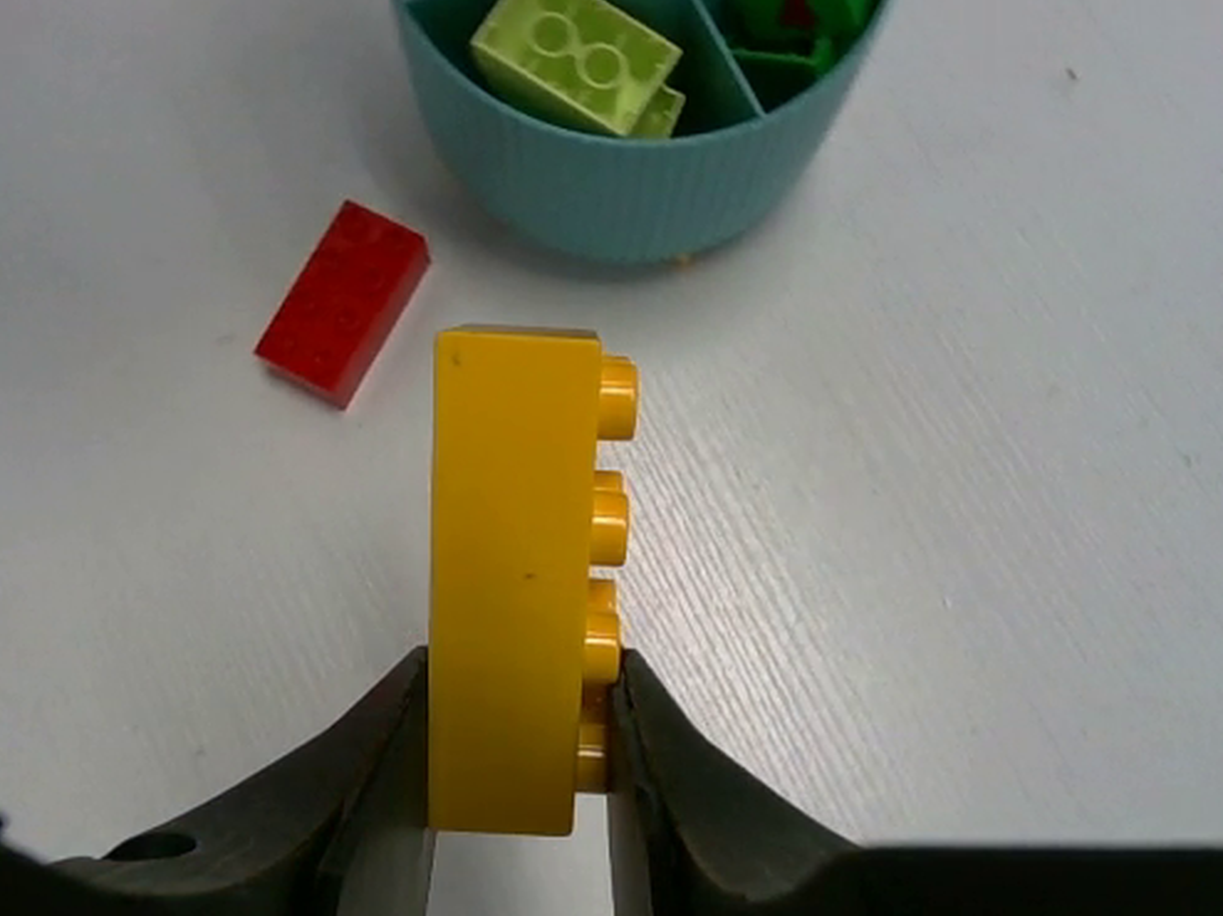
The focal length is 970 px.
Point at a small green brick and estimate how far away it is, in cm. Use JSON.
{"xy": [558, 53], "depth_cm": 26.1}
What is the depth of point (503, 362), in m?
0.111
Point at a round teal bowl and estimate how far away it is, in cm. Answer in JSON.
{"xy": [612, 201], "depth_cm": 28.6}
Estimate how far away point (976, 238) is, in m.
0.352
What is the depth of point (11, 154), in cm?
35.4
